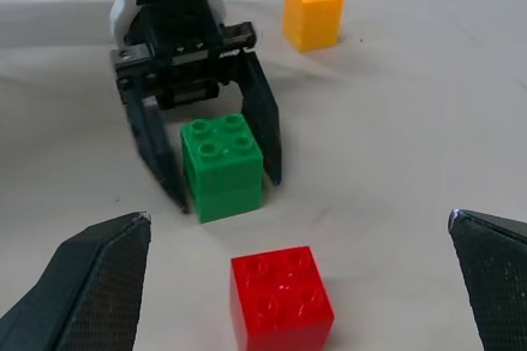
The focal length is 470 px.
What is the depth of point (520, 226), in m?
0.08
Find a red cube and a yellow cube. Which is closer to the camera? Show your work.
Red cube: at (283, 308), depth ~ 16.8 cm
Yellow cube: at (312, 11), depth ~ 32.0 cm
Compare the depths: 16.8 < 32.0
Closer: red cube
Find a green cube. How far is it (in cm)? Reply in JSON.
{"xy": [222, 167], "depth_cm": 21.7}
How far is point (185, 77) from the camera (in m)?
0.26
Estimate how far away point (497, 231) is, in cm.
8.4
